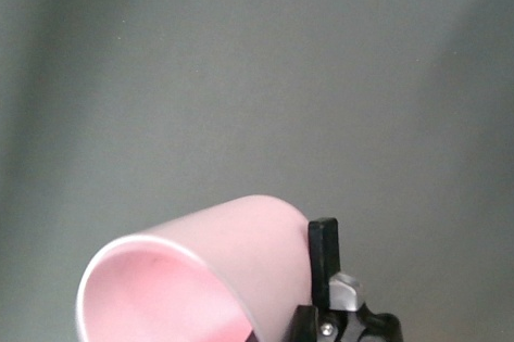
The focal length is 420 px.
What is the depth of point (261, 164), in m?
0.582
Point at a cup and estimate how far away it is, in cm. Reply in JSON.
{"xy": [178, 290], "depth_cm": 17.8}
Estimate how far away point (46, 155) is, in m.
0.618
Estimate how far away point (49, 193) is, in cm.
64.3
